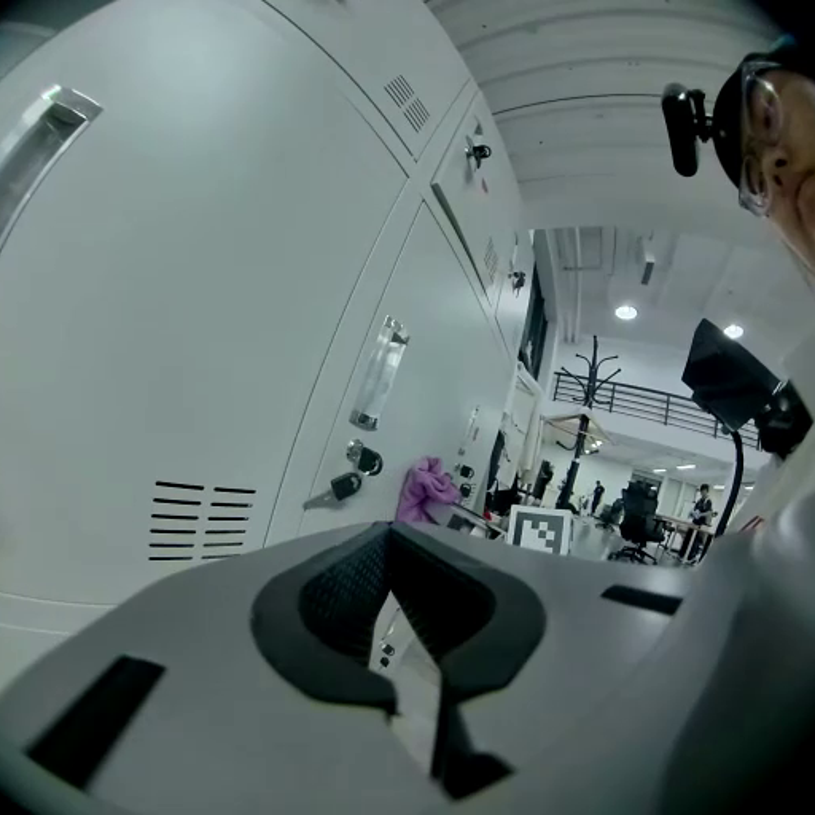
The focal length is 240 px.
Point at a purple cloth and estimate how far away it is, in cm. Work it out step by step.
Location: (427, 483)
Edges: (397, 512), (445, 475)
Size in pixels = sqrt((445 - 397)^2 + (512 - 475)^2) = 61 px
Physical size: about 8.3 cm
Depth = focal length * physical size / size in pixels = 240 * 8.3 / 61 = 32.7 cm
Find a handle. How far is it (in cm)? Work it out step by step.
Location: (392, 341)
Edges: (361, 426), (399, 322)
Size in pixels = sqrt((399 - 361)^2 + (426 - 322)^2) = 111 px
Physical size: about 11.1 cm
Depth = focal length * physical size / size in pixels = 240 * 11.1 / 111 = 24.0 cm
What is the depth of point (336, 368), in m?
0.188
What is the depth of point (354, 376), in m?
0.204
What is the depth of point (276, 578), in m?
0.061
